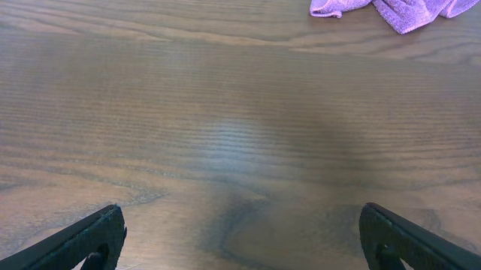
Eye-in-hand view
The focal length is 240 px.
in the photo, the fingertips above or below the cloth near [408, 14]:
below
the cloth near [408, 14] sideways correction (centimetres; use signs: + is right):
21.5
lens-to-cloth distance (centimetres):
30.8
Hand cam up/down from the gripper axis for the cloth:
up
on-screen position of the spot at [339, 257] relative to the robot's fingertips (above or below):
below
